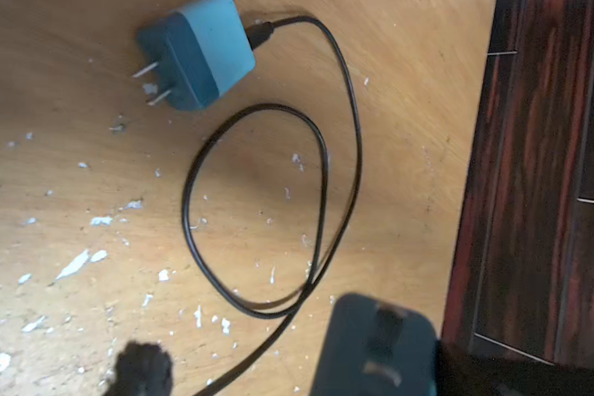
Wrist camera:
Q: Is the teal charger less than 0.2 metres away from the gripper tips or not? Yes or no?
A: Yes.
